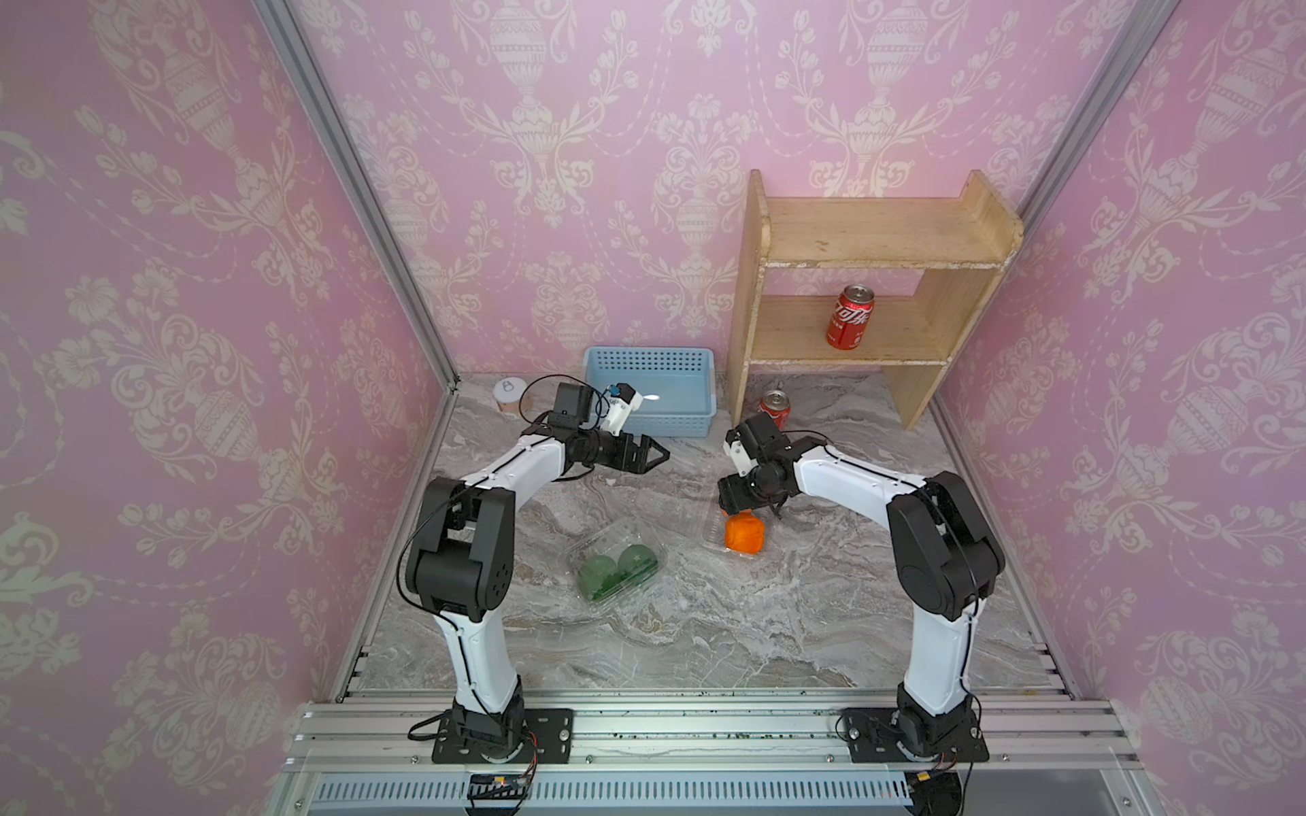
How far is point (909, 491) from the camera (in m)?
0.550
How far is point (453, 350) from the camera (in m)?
1.209
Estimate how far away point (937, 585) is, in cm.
50.9
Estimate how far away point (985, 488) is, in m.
1.083
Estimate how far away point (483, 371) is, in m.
1.265
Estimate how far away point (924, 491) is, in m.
0.557
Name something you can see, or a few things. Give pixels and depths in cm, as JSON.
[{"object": "red cola can on shelf", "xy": [846, 331], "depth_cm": 94.9}, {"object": "wooden two-tier shelf", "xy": [917, 338], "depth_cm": 99.8}]
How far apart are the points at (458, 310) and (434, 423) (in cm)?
28.2
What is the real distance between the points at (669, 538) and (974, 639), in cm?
54.0
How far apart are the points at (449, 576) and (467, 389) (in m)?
0.802
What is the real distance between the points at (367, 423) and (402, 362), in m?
0.170
